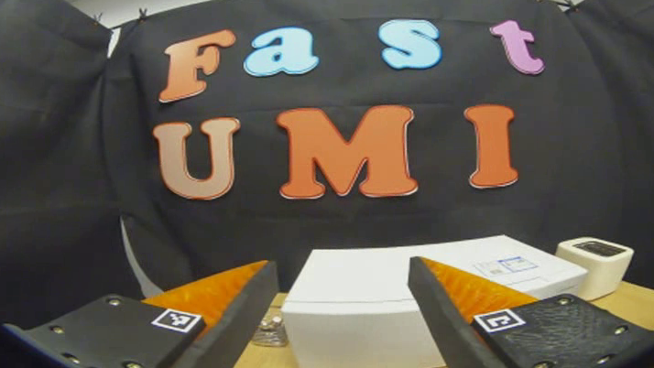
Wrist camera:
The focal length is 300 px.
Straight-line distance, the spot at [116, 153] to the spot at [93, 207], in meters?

~0.24 meters

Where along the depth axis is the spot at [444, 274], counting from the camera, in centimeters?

~13 centimeters

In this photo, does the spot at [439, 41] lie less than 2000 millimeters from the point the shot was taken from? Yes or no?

yes

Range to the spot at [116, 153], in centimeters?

~86 centimeters

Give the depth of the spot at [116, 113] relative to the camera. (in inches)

~34 inches

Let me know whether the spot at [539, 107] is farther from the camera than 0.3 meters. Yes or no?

yes

